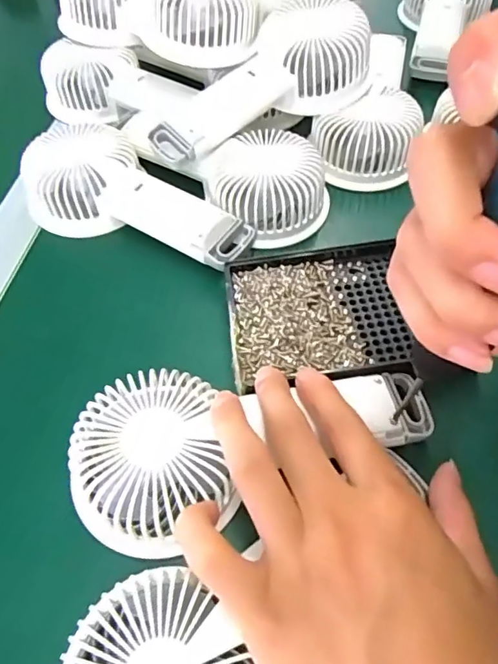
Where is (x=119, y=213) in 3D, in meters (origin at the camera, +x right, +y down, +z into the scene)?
(-0.089, -0.082, 0.353)

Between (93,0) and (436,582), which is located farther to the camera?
(93,0)

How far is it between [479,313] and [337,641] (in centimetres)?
11.8

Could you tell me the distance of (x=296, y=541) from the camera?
19.2 cm

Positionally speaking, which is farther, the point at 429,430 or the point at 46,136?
the point at 46,136

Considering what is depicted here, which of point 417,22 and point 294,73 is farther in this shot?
point 417,22

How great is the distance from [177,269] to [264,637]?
0.224 meters

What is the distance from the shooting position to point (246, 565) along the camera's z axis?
0.191 m

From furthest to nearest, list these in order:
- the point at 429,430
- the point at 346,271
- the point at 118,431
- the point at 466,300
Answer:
the point at 346,271 > the point at 429,430 > the point at 118,431 > the point at 466,300

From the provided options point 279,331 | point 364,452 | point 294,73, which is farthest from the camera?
point 294,73

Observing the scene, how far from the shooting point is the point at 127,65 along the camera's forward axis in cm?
42.4

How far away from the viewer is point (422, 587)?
175mm

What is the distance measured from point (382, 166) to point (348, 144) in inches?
1.19

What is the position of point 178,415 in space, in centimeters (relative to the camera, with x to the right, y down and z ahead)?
(-3.4, 4.0, 24.4)

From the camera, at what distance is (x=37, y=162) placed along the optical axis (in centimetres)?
35.2

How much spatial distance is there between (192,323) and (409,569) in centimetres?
19.6

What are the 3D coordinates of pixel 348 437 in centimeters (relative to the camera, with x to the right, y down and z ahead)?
(4.3, 4.6, 22.1)

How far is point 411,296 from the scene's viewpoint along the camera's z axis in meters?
0.176

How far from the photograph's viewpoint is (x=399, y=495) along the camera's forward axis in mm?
197

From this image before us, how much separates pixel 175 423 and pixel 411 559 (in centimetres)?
11.7

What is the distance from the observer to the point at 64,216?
0.362 meters

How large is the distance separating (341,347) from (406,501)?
0.369 feet

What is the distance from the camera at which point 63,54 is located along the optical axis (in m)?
0.432
